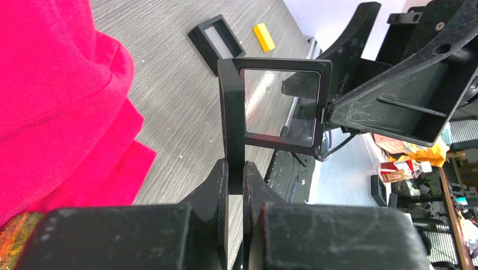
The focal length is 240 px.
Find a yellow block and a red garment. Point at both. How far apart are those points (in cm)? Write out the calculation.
Yellow block: pixel (261, 32), depth ≈ 44.9 cm
Red garment: pixel (72, 121), depth ≈ 14.3 cm
Gap in the image plane ≈ 23.0 cm
Depth gap = 44.9 - 14.3 = 30.6 cm
Total distance = sqrt(gap in the image plane^2 + depth gap^2) = sqrt(23.0^2 + 30.6^2) = 38.3 cm
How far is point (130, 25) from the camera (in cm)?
26.5
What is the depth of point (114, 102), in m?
0.169
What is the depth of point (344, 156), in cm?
61.8
